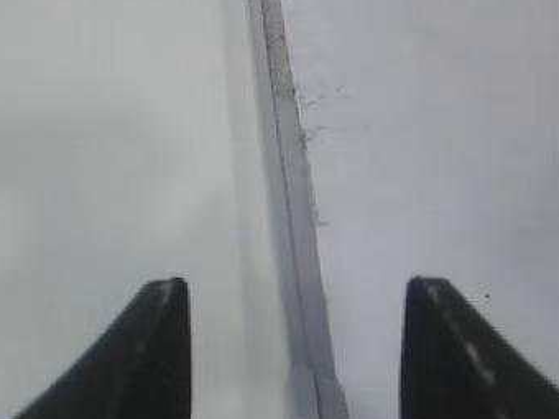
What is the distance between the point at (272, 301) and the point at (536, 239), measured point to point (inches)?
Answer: 4.6 inches.
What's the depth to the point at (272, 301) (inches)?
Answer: 13.3 inches.
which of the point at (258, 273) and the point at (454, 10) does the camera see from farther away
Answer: The point at (454, 10).
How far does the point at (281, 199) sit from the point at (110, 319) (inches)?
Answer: 3.5 inches.
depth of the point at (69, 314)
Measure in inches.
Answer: 13.1 inches.
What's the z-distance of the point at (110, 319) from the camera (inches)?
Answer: 13.1 inches.
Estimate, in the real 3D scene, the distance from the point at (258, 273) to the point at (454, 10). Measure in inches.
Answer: 7.4 inches.
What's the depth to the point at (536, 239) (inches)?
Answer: 13.8 inches.
